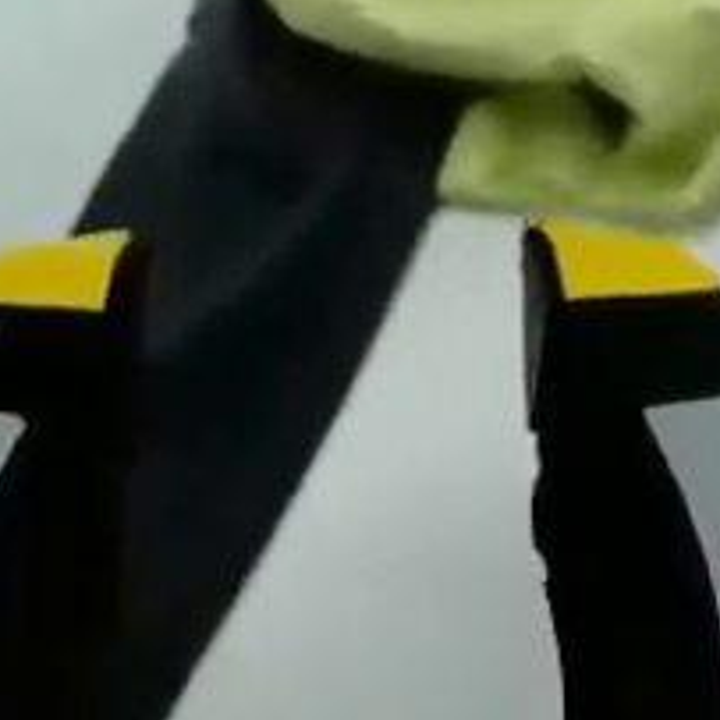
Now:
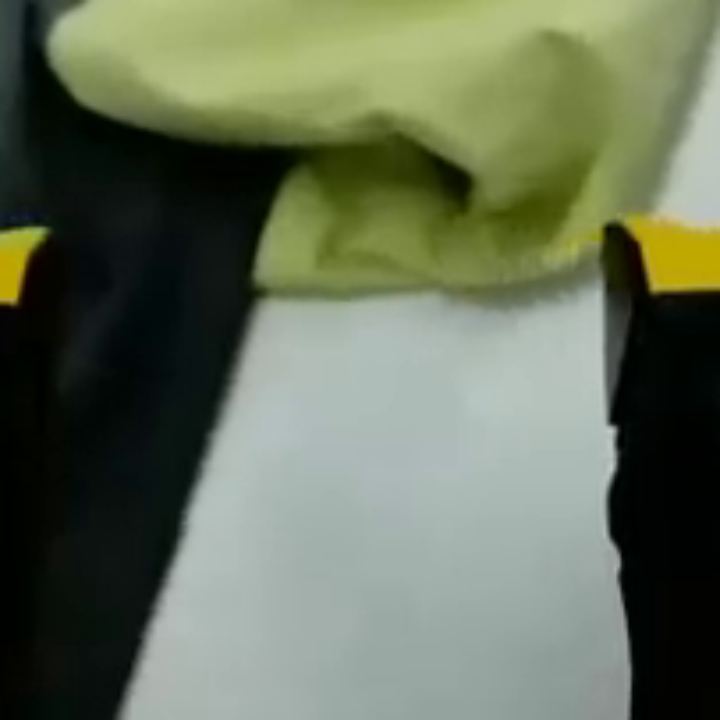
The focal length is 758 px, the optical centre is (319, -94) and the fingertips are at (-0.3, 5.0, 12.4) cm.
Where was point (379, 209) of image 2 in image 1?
[545, 142]
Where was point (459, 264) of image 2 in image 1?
[607, 195]
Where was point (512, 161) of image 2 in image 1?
[664, 115]
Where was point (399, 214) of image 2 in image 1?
[561, 148]
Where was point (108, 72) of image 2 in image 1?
[315, 1]
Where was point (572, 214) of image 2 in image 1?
[702, 167]
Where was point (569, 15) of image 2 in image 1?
out of view
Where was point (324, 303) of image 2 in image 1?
[493, 216]
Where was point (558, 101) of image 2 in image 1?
[706, 70]
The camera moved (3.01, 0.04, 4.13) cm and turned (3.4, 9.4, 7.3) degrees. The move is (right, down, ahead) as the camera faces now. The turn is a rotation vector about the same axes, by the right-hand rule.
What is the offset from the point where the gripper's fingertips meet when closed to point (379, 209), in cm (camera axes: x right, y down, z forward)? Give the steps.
Same point in image 1: (545, 142)
Lens distortion: too large to triangulate
Estimated depth ≈ 19.9 cm
Right of the camera ≈ 1.7 cm
Down from the camera ≈ 8.4 cm
Offset = (right, down, depth) − fingertips = (1.7, 8.4, 19.9) − (-0.3, 5.0, 12.4) = (2.0, 3.4, 7.5) cm
Between the fingers? no
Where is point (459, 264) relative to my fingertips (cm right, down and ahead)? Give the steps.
Same point in image 1: (607, 195)
Lens distortion: large, but it has little effect on this depth
Corrected for the turn = (607, 195) rotated by (-3.4, -9.4, -7.3) degrees = (512, 201)
Disparity in y = 201 − 264 = -63 px
Pixels from centre = 201 − (-94) = 295 px
Depth = (focal length × move down − pixels from centre × move ahead) / disparity = (758 × 0.04 − 295 × 4.13) / (-63) = (30.32 − 1218.35) / (-63) = -1188.03 / (-63) = 18.9 cm
Right of the camera ≈ 3.8 cm
Down from the camera ≈ 9.8 cm
Offset = (right, down, depth) − fingertips = (3.8, 9.8, 18.9) − (-0.3, 5.0, 12.4) = (4.1, 4.8, 6.5) cm
Between the fingers? no
